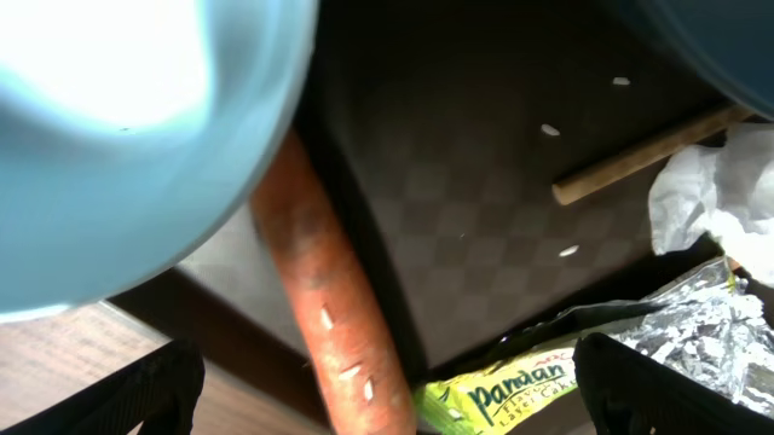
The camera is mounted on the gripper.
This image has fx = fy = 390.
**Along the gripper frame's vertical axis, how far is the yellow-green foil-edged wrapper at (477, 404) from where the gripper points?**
You'd move 6.7 cm down.

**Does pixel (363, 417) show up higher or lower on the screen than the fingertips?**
In the frame, pixel (363, 417) appears lower than the fingertips.

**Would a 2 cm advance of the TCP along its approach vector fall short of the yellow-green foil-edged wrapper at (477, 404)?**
yes

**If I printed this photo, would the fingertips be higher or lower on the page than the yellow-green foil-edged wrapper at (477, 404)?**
In the photo, the fingertips appear higher than the yellow-green foil-edged wrapper at (477, 404).

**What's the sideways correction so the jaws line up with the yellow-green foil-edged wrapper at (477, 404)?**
Close to 3.7 cm right.

